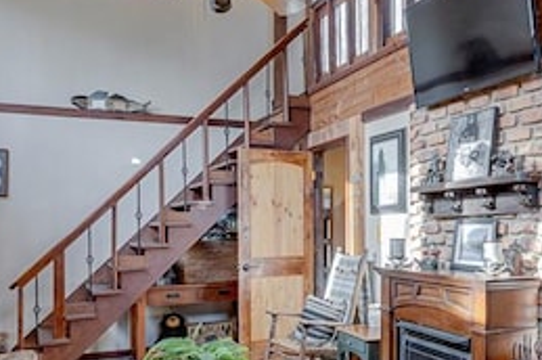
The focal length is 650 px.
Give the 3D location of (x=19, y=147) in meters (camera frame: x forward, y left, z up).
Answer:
(6.85, 2.46, 0.30)

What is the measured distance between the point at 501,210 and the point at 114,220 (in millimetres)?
3907

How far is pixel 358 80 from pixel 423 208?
5.29 feet

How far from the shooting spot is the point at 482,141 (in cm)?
382

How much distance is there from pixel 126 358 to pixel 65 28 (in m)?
3.49

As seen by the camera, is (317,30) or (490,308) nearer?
(490,308)

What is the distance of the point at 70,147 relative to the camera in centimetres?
700

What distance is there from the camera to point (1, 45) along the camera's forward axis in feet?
22.8

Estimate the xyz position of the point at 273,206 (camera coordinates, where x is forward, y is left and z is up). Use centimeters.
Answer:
(640, -5, -27)

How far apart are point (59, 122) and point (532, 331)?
17.5ft

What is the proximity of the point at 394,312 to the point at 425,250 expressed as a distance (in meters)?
0.60

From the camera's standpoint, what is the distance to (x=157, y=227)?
6431 mm

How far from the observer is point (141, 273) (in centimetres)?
616

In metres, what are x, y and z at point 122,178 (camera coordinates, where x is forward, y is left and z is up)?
(7.11, 1.53, -0.01)

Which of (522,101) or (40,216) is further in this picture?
(40,216)

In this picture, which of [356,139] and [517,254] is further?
[356,139]

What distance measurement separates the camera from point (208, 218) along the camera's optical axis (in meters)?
6.43

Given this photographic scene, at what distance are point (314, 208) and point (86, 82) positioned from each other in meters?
2.75

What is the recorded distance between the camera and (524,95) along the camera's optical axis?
354cm

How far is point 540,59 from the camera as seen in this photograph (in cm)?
338

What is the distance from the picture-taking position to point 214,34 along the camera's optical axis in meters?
7.64

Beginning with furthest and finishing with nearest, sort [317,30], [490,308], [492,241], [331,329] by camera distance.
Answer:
[317,30], [331,329], [492,241], [490,308]

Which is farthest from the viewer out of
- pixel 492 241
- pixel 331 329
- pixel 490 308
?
pixel 331 329
